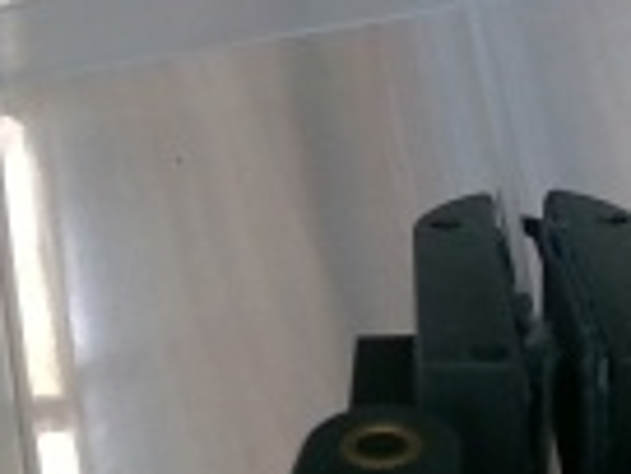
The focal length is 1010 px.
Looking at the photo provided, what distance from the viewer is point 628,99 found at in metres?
0.295

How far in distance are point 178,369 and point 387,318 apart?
6.0cm

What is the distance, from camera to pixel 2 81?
0.307m

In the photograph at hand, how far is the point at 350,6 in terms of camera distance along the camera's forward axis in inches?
12.00

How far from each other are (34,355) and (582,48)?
18.2cm

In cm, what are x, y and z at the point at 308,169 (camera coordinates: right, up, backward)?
(-0.1, 2.0, -29.6)

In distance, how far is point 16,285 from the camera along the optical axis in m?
0.296

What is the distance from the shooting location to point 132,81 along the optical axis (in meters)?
0.305

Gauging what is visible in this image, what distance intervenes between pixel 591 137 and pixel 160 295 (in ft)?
0.438

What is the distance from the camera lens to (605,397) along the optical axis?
7.7 centimetres

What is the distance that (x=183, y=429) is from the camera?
0.285 metres

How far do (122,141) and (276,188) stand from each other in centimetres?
4.7

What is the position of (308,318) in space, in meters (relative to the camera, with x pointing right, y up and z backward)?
(-0.001, -0.023, -0.288)

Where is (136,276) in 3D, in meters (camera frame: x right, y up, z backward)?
(-0.049, -0.011, -0.294)

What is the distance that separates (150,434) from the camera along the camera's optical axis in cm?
28.6

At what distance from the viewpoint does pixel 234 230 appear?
29.4cm

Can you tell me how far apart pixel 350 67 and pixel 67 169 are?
0.286ft
